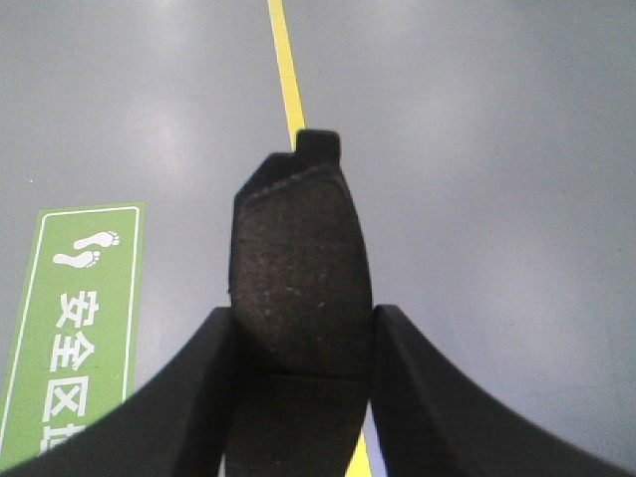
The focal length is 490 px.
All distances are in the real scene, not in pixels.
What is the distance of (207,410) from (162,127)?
4.968 feet

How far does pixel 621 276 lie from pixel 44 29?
2.03 metres

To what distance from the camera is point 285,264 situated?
4.71 inches

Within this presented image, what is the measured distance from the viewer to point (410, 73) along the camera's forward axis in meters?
1.68

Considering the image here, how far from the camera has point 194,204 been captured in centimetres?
134.0

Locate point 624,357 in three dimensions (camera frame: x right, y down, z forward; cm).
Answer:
(72.6, 28.1, 119.2)

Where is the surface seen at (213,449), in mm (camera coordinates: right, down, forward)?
(-20, 41, 97)

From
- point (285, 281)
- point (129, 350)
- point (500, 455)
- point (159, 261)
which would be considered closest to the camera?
point (500, 455)

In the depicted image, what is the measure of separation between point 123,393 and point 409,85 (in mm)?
1271

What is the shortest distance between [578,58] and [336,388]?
200.2 centimetres

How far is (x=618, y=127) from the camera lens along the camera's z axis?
1.58 meters

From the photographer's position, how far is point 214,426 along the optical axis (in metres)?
0.10

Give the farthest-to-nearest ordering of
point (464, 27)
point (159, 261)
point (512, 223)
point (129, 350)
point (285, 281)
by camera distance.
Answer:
point (464, 27)
point (512, 223)
point (159, 261)
point (129, 350)
point (285, 281)

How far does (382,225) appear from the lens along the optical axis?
1.36m

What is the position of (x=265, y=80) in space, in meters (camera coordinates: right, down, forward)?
(-0.174, -0.530, 1.604)

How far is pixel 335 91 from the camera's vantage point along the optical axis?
1.61m

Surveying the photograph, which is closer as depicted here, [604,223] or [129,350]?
[129,350]

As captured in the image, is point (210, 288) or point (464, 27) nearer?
point (210, 288)

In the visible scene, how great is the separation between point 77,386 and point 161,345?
198 millimetres

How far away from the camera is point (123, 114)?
4.967 feet

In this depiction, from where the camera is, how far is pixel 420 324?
120.9cm

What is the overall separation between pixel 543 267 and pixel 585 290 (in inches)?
4.38
